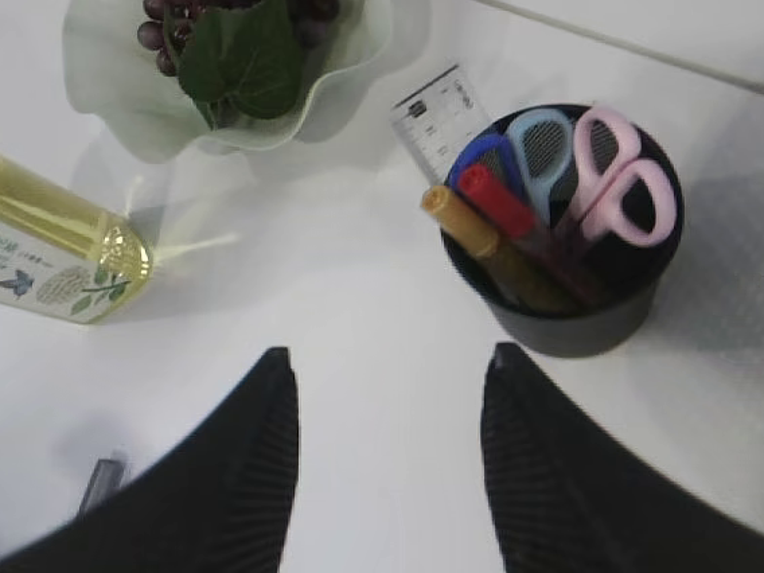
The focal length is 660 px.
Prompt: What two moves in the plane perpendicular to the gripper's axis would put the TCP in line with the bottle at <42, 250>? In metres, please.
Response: Move the gripper 0.163 metres left and 0.072 metres down.

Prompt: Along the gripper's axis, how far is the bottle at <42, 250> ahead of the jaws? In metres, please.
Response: About 0.193 metres.

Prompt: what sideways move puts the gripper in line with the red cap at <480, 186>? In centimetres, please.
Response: Looks like 3.4 centimetres right.

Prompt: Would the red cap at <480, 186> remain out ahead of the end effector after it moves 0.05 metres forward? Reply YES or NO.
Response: YES.

